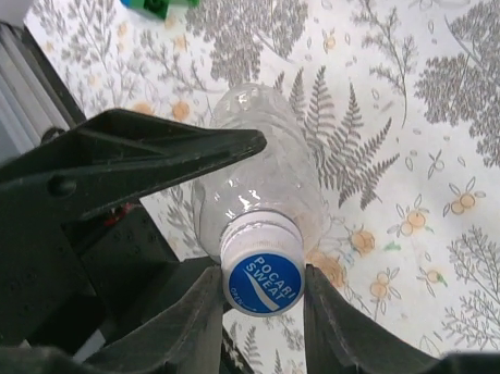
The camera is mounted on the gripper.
> For grasp planning: is the width of the cap at (263, 263) less than 3 inches?
(A) No (B) Yes
(B)
> Relative to the bottle at (258, 216), where is the cap at (263, 263) along the camera's left/right, up/down and forward/back axes? (in inches)
Right by 0.1 inches, down by 0.6 inches, back by 0.6 inches.
